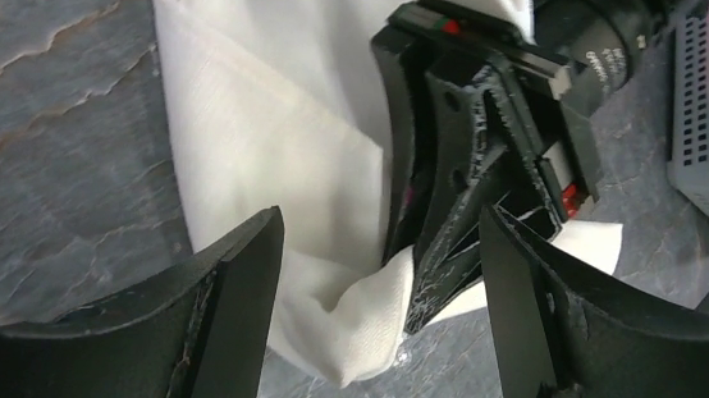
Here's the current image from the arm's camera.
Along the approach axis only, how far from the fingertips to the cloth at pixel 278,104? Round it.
About 7 cm along the axis.
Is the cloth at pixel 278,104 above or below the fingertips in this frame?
The cloth at pixel 278,104 appears above the fingertips in the frame.
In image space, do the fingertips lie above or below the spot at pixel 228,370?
The fingertips appear above the spot at pixel 228,370 in the photo.
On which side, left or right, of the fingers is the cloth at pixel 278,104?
Confirmed: left.
